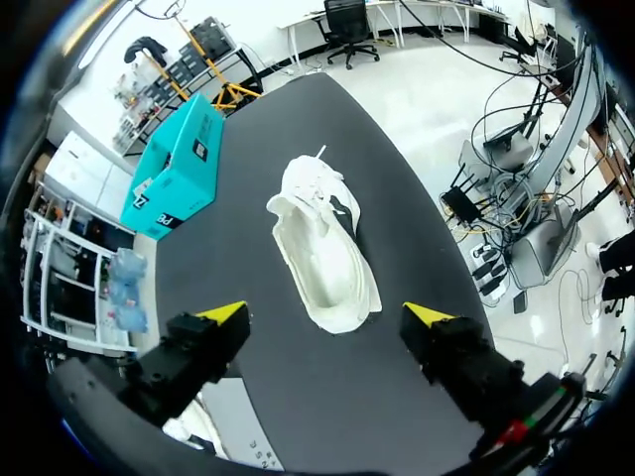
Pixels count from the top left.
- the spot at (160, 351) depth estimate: 5.1 cm
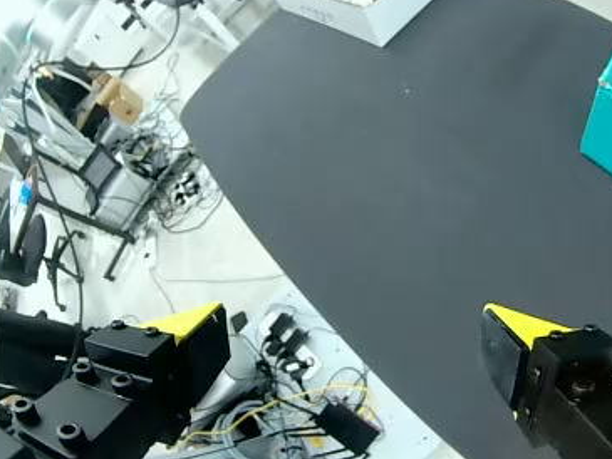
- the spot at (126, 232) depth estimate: 202.1 cm
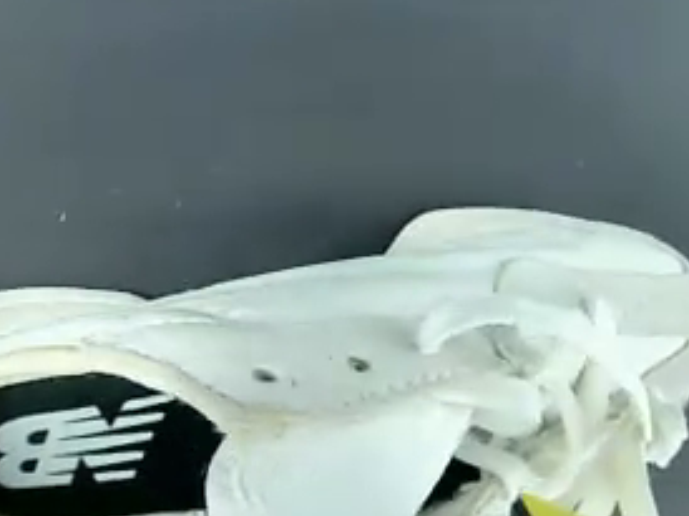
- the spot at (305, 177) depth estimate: 18.6 cm
